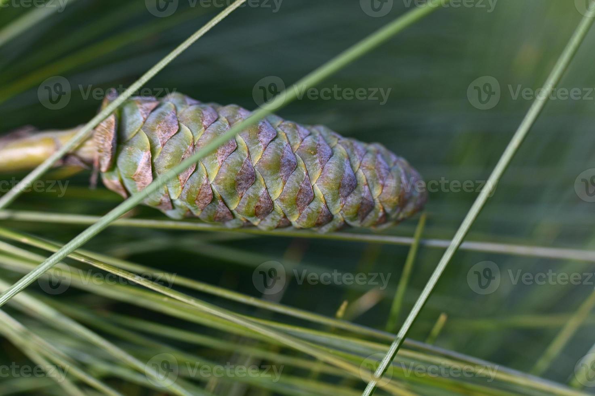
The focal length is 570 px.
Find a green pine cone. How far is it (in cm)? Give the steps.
Location: (253, 167)
Edge pixels: (94, 139), (425, 198)
Apparent size = sqrt((425 - 94)^2 + (198 - 139)^2) = 336 px
True size ≈ 4.4 cm
Distance from the camera = focal length * true size / apparent size = 570 * 4.4 / 336 = 7.5 cm
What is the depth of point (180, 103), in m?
0.08
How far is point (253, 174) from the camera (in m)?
0.07
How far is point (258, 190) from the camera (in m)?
0.07
